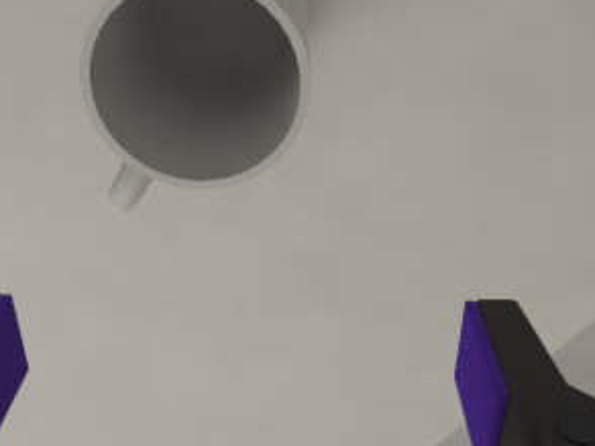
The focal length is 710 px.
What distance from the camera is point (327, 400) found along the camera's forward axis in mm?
395

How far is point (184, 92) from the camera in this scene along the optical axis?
28.2 cm

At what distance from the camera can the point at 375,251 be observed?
1.141 ft

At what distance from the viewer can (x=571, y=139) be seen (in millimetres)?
319

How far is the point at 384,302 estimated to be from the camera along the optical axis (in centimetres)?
36.3

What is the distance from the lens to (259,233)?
0.343 meters

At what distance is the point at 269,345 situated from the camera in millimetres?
376

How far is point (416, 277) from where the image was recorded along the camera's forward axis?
0.355m

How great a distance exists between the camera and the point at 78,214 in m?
0.337
